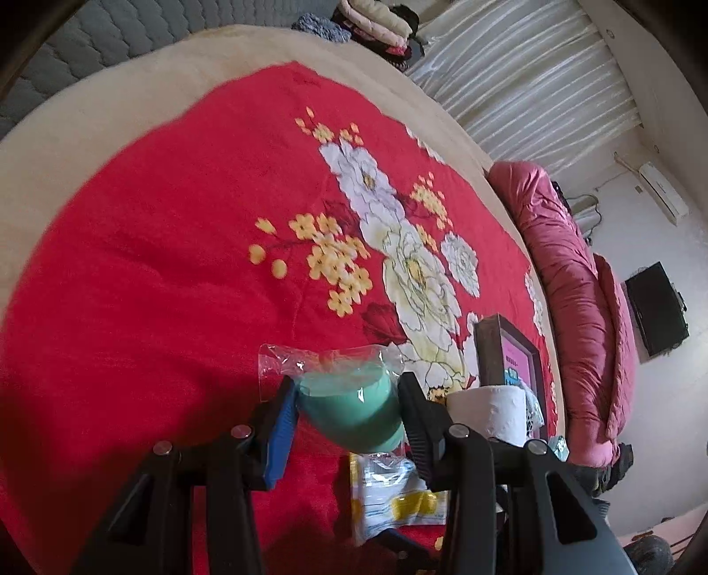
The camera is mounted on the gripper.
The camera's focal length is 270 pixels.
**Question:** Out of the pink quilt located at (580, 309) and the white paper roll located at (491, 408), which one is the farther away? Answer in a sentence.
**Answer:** In terms of distance to the camera, between the pink quilt located at (580, 309) and the white paper roll located at (491, 408) the larger belongs to the pink quilt.

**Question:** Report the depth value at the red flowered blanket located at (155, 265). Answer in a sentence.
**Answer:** The red flowered blanket located at (155, 265) sits 140 millimeters from the camera.

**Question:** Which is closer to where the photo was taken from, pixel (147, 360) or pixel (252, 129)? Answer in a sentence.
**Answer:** In the comparison between pixel (147, 360) and pixel (252, 129), the closer to the camera is pixel (147, 360).

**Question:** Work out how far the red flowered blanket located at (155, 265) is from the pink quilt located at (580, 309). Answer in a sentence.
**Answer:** The red flowered blanket located at (155, 265) and the pink quilt located at (580, 309) sit about 1084 millimeters from each other.

